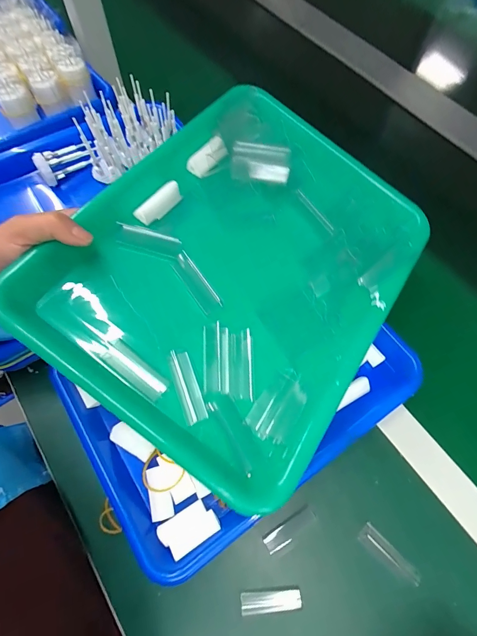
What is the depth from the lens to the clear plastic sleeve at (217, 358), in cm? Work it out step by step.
Edges: (217, 322), (217, 393)
Real size across the view ≈ 5.6 cm
Apparent size = 393 - 322 = 71 px
Focal length ≈ 330 px
Depth = focal length × real size / apparent size = 330 × 5.6 / 71 = 26.0 cm
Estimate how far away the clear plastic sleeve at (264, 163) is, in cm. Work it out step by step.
Edges: (231, 157), (289, 166)
Real size across the view ≈ 5.7 cm
Apparent size = √((289 - 231)² + (166 - 157)²) = 59 px
Depth = focal length × real size / apparent size = 330 × 5.7 / 59 = 31.9 cm
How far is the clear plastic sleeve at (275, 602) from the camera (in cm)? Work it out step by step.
Edges: (240, 604), (301, 599)
Real size across the view ≈ 5.4 cm
Apparent size = √((301 - 240)² + (604 - 599)²) = 61 px
Depth = focal length × real size / apparent size = 330 × 5.4 / 61 = 29.2 cm
